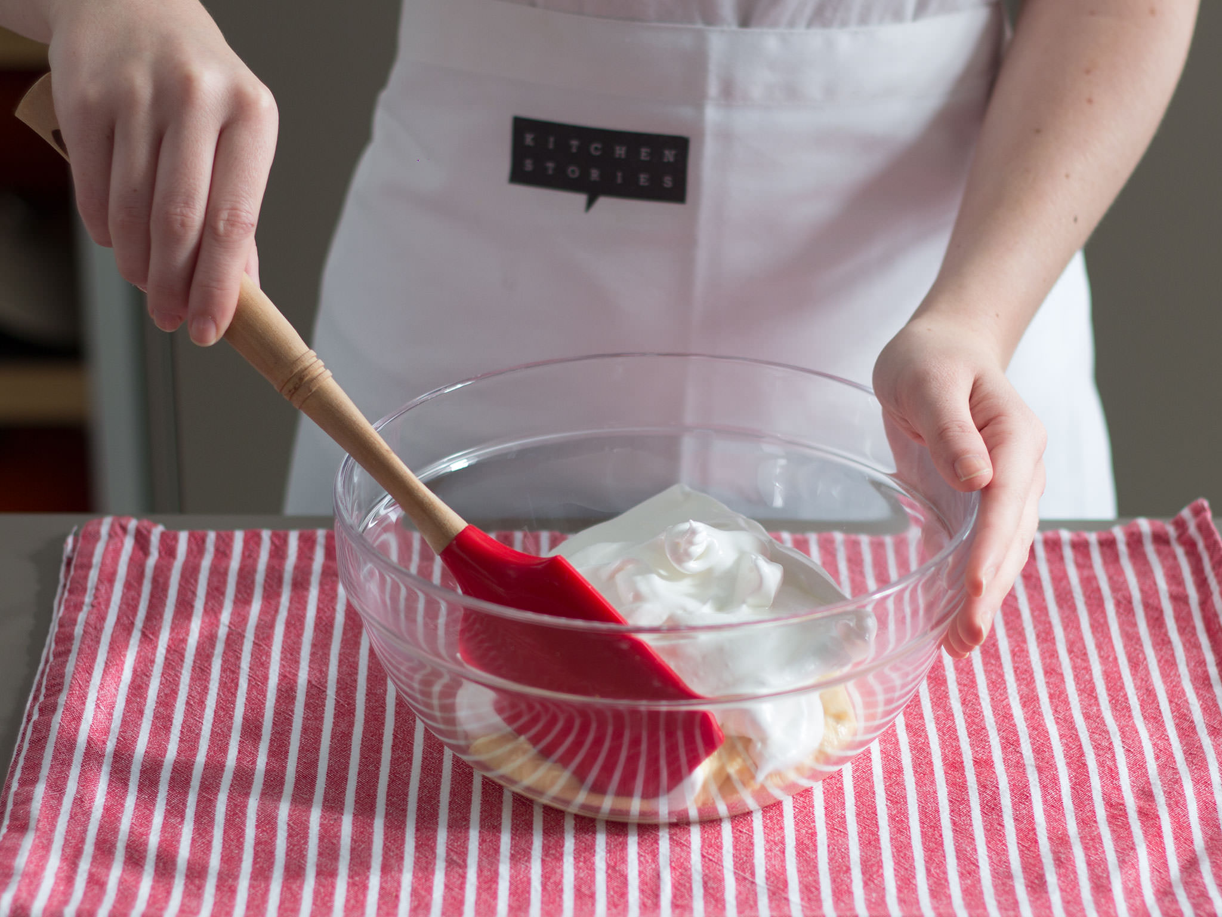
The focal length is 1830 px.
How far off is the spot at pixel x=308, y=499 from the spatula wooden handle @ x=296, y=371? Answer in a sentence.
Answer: The spatula wooden handle @ x=296, y=371 and the spot at pixel x=308, y=499 are 13.0 inches apart.
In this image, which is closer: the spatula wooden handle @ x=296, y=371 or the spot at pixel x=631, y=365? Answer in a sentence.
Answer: Of the spatula wooden handle @ x=296, y=371 and the spot at pixel x=631, y=365, the camera is closer to the spatula wooden handle @ x=296, y=371.
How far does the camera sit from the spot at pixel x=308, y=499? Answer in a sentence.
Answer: Along the camera's viewing axis, the spot at pixel x=308, y=499 is 39.8 inches out.
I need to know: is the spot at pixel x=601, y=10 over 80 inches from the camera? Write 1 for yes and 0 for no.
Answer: 0
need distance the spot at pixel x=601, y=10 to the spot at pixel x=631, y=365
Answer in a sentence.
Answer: As the crow flies, the spot at pixel x=601, y=10 to the spot at pixel x=631, y=365 is 7.4 inches.
